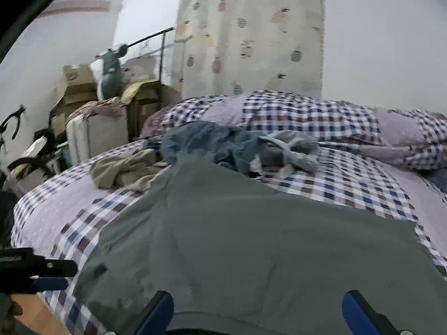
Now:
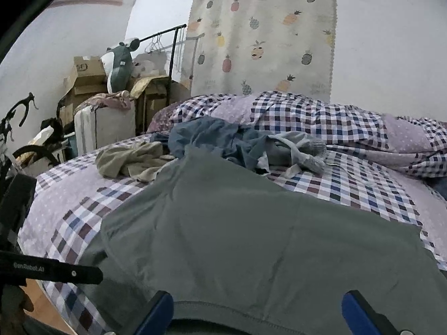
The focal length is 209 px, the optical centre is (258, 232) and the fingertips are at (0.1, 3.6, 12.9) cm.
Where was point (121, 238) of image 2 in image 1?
[119, 251]
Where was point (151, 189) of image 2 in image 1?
[146, 199]
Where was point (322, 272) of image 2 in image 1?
[317, 275]
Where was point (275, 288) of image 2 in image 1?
[271, 293]
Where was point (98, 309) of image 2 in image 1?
[101, 321]
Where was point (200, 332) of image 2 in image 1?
out of view
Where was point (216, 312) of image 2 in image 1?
[213, 320]
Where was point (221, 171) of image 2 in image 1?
[213, 176]
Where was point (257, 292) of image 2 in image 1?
[253, 299]
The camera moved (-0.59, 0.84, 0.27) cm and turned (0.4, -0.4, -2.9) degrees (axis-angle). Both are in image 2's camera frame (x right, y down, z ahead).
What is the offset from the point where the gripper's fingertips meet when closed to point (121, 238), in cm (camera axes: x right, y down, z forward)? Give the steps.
Same point in image 1: (119, 251)
Lens distortion: too large to triangulate
Depth ≈ 21.8 cm
Right of the camera ≈ -17.0 cm
Down from the camera ≈ 0.8 cm
From the fingertips = (right, down, depth) - fingertips = (-17.0, 0.8, 21.8) - (0.1, 3.6, 12.9) = (-17.1, -2.8, 8.9) cm
Is that point where the fingertips would close? no
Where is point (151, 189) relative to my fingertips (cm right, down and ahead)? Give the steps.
Same point in image 1: (146, 199)
Lens distortion: too large to triangulate
Depth ≈ 29.4 cm
Right of the camera ≈ -16.9 cm
Down from the camera ≈ -6.7 cm
From the fingertips = (right, down, depth) - fingertips = (-16.9, -6.7, 29.4) - (0.1, 3.6, 12.9) = (-17.0, -10.3, 16.5) cm
Is that point where the fingertips would close? no
